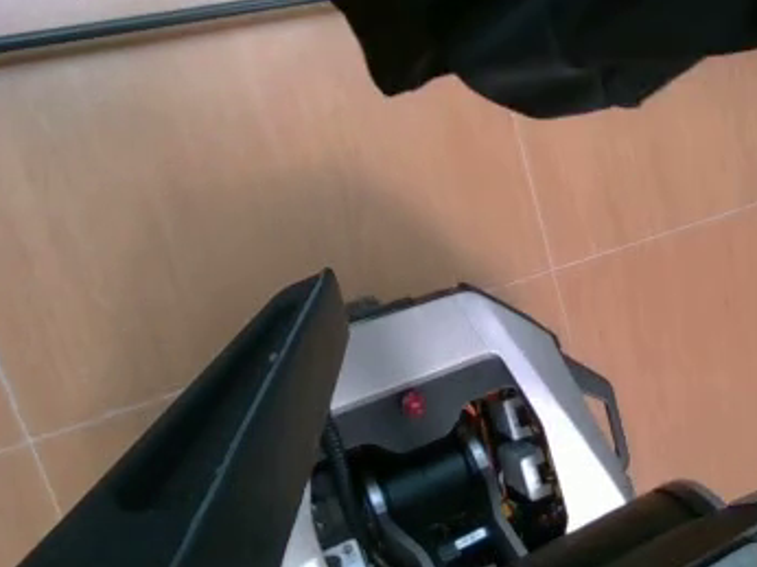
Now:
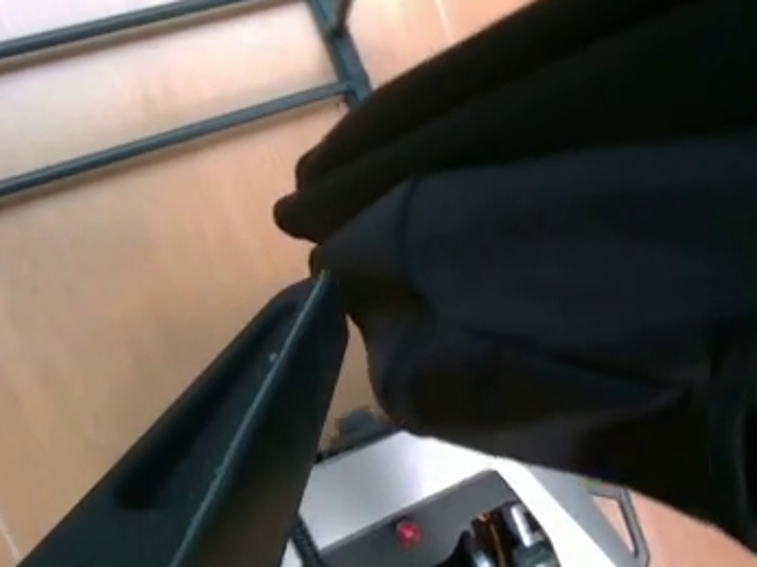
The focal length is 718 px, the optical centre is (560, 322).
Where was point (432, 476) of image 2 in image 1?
[437, 353]
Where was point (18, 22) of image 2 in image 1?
out of view
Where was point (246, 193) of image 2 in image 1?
[265, 72]
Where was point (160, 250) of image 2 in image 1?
[179, 123]
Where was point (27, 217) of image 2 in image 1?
[49, 74]
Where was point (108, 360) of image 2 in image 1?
[119, 224]
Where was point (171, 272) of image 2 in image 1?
[188, 146]
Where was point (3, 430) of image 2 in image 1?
[10, 281]
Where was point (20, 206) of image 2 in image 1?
[43, 62]
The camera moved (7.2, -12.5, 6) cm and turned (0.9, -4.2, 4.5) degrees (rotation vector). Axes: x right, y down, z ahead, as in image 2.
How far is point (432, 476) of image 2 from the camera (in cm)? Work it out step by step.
In image 1: (437, 353)
Lens distortion: small
Corrected for the turn = (437, 353) rotated by (-0.9, 4.2, -4.5) degrees = (494, 371)
Parallax in y = 371 - 476 = -105 px
Pixels from centre = 371 - 322 = 49 px
Depth = (focal length · move down - pixels from centre · move ahead) / parallax = (718 · (-12.5) - 49 · 6) / (-105) = (-8975 - 294) / (-105) = -9269 / (-105) = 88.3 cm
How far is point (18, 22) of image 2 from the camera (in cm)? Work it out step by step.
In image 1: out of view, so can't triangulate
Estimated depth ≈ 93.5 cm
